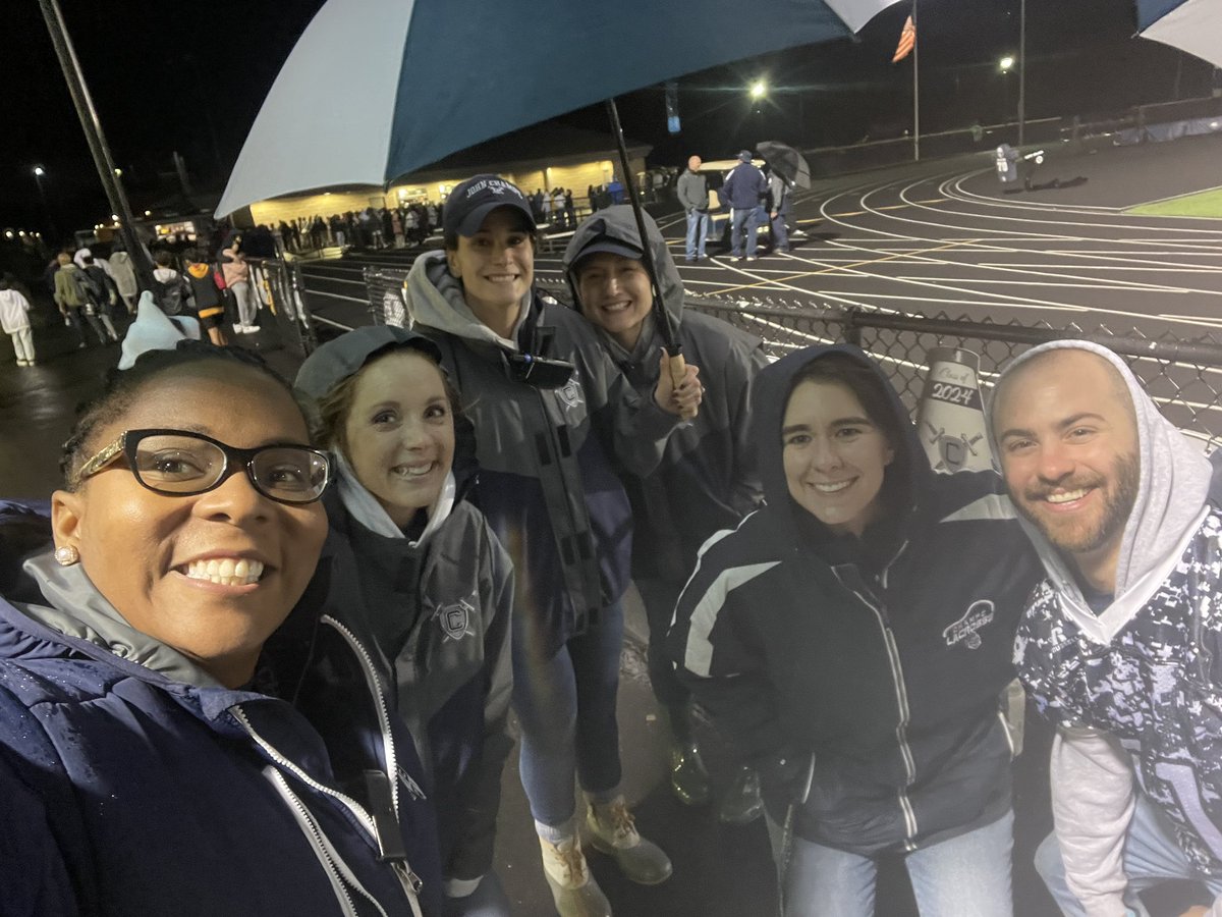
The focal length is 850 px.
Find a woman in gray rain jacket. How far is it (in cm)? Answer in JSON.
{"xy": [686, 459], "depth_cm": 223.4}
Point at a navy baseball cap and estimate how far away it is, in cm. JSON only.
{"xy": [482, 203], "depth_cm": 184.2}
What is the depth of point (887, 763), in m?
1.821
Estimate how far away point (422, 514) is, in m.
1.744
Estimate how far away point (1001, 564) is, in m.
1.650
